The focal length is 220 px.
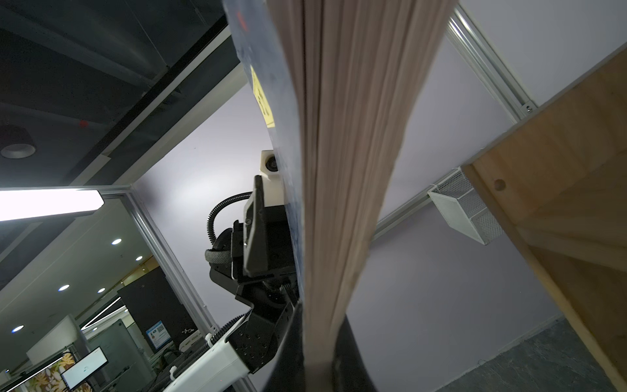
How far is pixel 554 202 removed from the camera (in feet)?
0.50

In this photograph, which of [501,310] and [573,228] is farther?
[501,310]

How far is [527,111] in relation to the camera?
0.52m

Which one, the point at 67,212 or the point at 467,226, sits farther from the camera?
the point at 67,212

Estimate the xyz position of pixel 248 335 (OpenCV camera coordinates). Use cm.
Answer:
(-9.3, 18.7, 29.9)

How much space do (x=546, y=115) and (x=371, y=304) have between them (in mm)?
567

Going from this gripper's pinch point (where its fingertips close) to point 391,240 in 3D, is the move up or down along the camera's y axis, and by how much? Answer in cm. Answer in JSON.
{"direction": "down", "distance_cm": 8.1}

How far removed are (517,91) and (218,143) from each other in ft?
2.60

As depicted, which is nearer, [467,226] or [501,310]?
[467,226]

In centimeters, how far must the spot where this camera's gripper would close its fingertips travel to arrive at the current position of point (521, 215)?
16.4

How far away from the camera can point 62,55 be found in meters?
1.52

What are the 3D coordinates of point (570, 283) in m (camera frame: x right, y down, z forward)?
(0.187, 0.065, 0.161)

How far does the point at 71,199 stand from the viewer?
0.54 metres

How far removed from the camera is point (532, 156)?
6.23 inches

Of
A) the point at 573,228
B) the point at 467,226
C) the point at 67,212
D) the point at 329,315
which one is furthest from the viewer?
the point at 67,212

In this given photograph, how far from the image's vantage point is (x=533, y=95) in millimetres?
500

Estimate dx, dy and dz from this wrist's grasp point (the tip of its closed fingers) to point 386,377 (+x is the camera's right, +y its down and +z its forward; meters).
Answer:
(0.192, 0.434, 0.507)

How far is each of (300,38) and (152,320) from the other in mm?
976

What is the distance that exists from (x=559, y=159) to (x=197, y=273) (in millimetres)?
810

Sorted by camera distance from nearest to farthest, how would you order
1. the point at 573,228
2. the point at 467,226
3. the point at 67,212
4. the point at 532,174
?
the point at 573,228, the point at 532,174, the point at 467,226, the point at 67,212

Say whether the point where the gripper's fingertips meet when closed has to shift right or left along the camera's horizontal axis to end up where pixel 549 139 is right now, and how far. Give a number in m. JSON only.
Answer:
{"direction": "right", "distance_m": 0.169}

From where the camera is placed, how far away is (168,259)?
681mm

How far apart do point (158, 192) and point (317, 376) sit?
32.11 inches

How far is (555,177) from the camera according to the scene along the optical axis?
6.20 inches

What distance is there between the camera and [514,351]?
1.672ft

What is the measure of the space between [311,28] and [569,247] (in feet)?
0.55

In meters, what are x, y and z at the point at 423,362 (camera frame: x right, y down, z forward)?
(0.282, 0.431, 0.580)
